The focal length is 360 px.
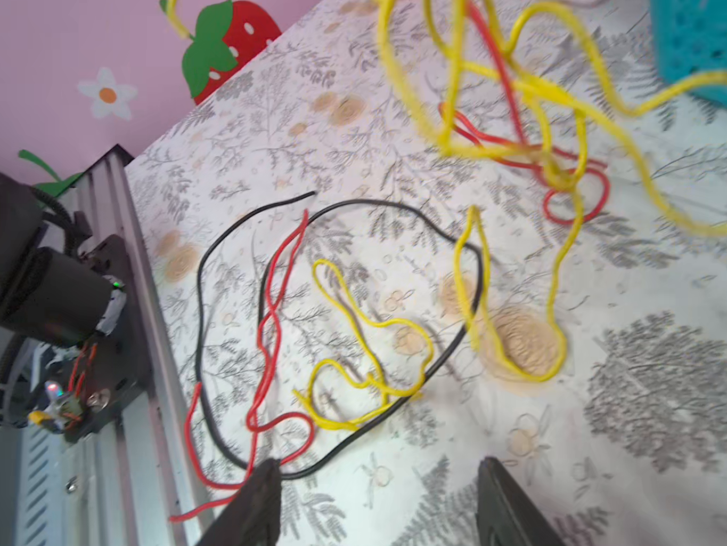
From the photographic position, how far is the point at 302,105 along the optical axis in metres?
0.384

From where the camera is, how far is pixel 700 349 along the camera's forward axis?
145 millimetres

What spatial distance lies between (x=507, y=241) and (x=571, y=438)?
10.2 centimetres

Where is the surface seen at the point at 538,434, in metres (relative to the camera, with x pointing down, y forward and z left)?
(0.067, 0.155, -0.078)

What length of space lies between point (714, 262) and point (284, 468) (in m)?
0.234

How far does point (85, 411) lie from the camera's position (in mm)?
267

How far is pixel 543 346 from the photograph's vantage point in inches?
6.75

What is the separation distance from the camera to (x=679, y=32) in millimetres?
179

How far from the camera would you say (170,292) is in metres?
0.318

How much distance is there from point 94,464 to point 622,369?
32.3cm

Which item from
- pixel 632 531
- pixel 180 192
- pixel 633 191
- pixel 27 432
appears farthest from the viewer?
pixel 180 192

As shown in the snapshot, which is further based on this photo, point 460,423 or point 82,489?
point 82,489

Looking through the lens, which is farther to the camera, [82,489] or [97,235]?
[97,235]

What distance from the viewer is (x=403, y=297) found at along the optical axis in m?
0.218

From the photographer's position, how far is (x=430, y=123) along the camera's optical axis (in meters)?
0.267

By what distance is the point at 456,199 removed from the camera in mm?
238

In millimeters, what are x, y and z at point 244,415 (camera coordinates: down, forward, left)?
(82, 225, 73)

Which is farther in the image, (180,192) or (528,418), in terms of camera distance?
(180,192)

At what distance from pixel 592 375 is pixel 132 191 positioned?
49.7 centimetres

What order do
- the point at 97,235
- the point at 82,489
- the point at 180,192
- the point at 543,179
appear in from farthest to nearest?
the point at 97,235 > the point at 180,192 > the point at 82,489 > the point at 543,179

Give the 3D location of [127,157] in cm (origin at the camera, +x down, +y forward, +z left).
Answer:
(-15.8, 54.2, 34.5)

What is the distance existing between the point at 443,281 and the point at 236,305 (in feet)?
0.517

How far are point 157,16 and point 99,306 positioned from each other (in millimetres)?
384
